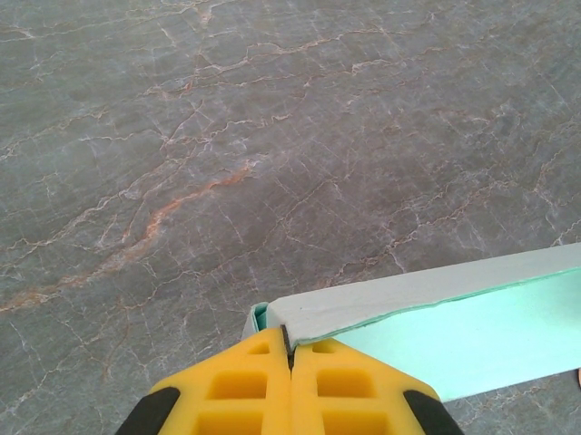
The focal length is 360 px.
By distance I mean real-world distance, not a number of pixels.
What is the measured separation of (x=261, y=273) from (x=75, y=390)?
116mm

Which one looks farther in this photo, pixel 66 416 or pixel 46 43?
pixel 46 43

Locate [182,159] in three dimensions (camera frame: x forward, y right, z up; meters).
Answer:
(0.248, -0.072, 0.041)

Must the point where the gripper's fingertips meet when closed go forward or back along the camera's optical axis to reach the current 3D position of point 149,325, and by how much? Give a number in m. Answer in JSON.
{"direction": "forward", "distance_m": 0.107}

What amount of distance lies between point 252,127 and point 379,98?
115 millimetres

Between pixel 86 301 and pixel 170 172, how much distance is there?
95 mm

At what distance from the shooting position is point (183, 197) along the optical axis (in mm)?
237

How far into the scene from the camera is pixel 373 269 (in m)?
0.237

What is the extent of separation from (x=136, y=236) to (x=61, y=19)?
20.2cm

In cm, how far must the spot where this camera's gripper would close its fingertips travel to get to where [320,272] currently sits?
13.8

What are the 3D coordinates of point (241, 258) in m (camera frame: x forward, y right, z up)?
(0.225, -0.028, -0.025)

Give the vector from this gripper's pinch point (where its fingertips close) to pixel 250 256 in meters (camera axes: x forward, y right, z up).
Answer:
(0.133, -0.024, 0.010)

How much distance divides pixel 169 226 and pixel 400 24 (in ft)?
0.978

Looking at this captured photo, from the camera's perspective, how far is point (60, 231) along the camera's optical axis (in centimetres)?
21.4

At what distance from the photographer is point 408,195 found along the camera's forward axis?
266 mm

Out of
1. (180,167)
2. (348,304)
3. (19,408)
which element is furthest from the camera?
(180,167)

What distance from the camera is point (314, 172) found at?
0.856 ft

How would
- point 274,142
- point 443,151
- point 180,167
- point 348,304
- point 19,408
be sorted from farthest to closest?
1. point 443,151
2. point 274,142
3. point 180,167
4. point 19,408
5. point 348,304

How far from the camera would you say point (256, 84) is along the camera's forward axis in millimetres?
288

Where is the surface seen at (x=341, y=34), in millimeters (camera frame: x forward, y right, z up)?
(330, 52, 171)

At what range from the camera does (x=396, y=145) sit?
0.932ft

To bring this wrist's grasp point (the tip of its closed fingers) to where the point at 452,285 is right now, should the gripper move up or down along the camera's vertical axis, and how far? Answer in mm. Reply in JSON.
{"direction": "up", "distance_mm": 17}

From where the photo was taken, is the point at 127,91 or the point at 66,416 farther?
the point at 127,91

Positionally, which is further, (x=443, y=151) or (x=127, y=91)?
(x=443, y=151)

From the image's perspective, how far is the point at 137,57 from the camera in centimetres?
28.0

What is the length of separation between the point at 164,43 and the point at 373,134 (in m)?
0.186

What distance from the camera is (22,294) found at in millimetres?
196
